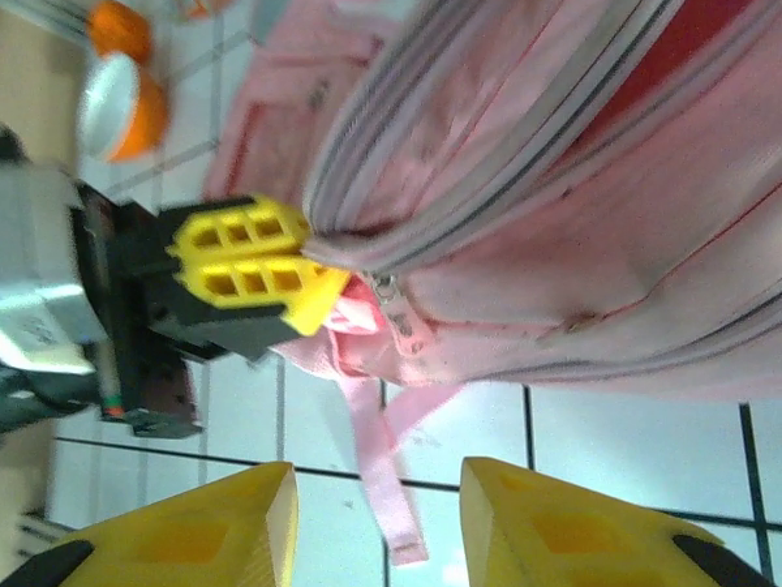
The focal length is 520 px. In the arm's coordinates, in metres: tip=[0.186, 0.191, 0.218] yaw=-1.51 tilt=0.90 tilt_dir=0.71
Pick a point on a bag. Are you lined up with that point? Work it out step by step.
Bag: pixel (542, 176)
Where the gripper would land, going straight down: (632, 432)
Gap right in the picture ~ 0.020 m (as if seen from straight overhead; perspective puts the point's pixel left of the landing spot)
Gap up in the picture ~ 0.071 m
Picture right, in the arm's axes = (cos(yaw), sin(yaw)) = (cos(-1.51), sin(-1.51)) = (0.061, -0.998)
Picture up, in the arm's axes = (-sin(yaw), cos(yaw)) = (0.998, 0.061)
Move = gap right * picture right + gap up * picture up = 0.020 * (0.061, -0.998) + 0.071 * (0.998, 0.061) = (0.072, -0.016) m
Target = tip + move = (0.186, 0.191) + (0.072, -0.016) = (0.258, 0.175) m
Distance to move = sqrt(0.072**2 + (-0.016)**2) = 0.074 m
Lined up (within 0.02 m)? 0.074 >= 0.02, so no
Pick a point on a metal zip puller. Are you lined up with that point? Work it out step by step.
Metal zip puller: pixel (412, 333)
Where the gripper would land, going straight down: (632, 432)
Gap right in the picture ~ -0.037 m
Gap up in the picture ~ 0.039 m
Picture right, in the arm's axes = (cos(yaw), sin(yaw)) = (cos(-1.51), sin(-1.51)) = (0.061, -0.998)
Picture up, in the arm's axes = (-sin(yaw), cos(yaw)) = (0.998, 0.061)
Move = gap right * picture right + gap up * picture up = -0.037 * (0.061, -0.998) + 0.039 * (0.998, 0.061) = (0.037, 0.039) m
Target = tip + move = (0.186, 0.191) + (0.037, 0.039) = (0.223, 0.230) m
Distance to move = sqrt(0.037**2 + 0.039**2) = 0.054 m
Lined up (within 0.02 m)? 0.054 >= 0.02, so no
